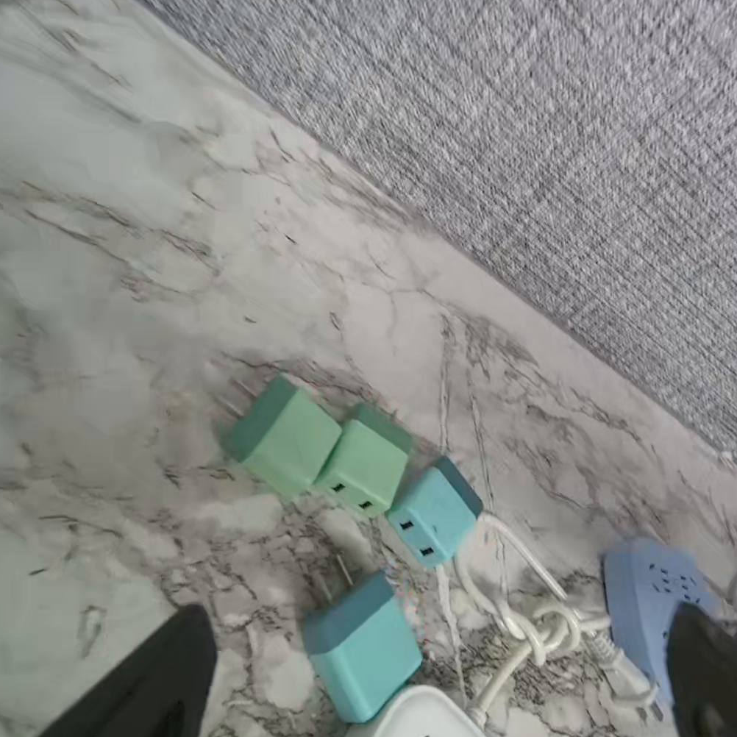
the teal plug @ (358, 638) lateral displacement (m) = 0.032 left
tool tip to the teal plug @ (358, 638) along axis (m) = 0.077
